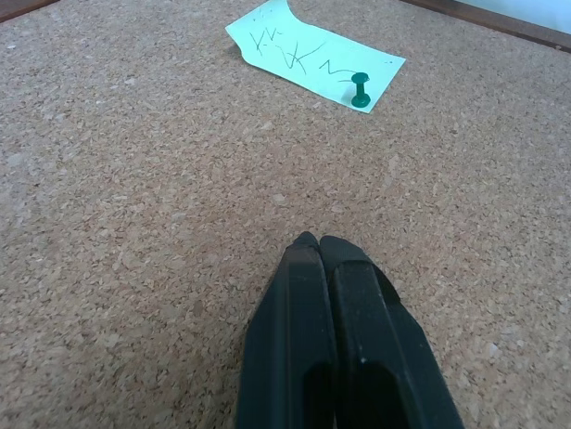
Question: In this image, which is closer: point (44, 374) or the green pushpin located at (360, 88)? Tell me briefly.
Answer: Point (44, 374) is in front.

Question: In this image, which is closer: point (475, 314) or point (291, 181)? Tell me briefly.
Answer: Point (475, 314) is in front.

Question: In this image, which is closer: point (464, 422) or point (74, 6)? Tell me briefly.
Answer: Point (464, 422) is in front.

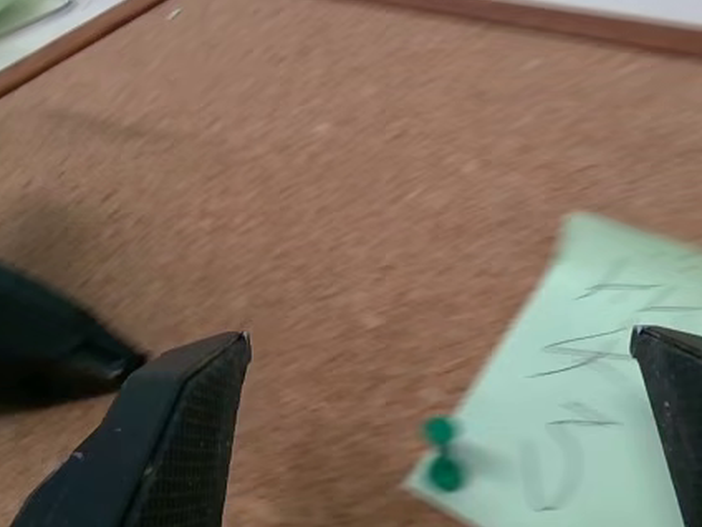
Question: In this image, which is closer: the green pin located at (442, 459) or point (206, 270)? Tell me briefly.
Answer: The green pin located at (442, 459) is in front.

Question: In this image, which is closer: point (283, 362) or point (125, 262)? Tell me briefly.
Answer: Point (283, 362) is in front.

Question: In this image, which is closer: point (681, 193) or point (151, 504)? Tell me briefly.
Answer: Point (151, 504) is in front.

